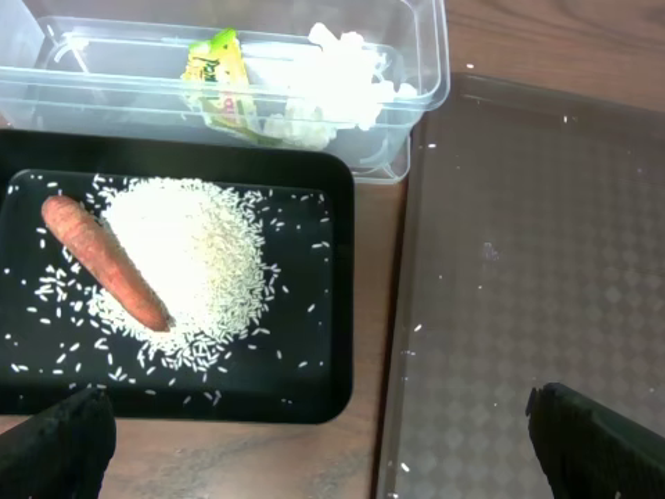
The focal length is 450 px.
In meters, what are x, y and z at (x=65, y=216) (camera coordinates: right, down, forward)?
(-0.184, -0.023, 0.304)

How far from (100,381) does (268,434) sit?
118mm

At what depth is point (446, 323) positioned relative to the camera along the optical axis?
338mm

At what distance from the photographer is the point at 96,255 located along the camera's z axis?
0.30 metres

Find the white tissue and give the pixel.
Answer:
(337, 85)

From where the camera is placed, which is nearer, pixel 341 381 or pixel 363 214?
pixel 341 381

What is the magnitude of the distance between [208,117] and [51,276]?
0.16 meters

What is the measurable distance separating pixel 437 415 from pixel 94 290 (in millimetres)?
257

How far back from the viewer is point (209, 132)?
0.32m

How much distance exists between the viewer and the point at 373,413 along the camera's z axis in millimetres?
313

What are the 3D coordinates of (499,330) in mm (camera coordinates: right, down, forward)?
(125, 61, 341)

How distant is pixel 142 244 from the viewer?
329mm

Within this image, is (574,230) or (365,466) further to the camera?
(574,230)

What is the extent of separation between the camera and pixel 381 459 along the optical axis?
300 millimetres

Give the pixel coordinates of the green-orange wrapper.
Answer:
[223,83]

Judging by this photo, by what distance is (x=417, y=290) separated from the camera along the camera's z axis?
1.129ft

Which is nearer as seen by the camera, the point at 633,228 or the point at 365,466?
the point at 365,466

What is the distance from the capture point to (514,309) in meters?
0.35

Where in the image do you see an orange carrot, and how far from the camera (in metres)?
[105,264], 0.301 metres

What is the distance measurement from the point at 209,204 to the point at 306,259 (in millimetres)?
87
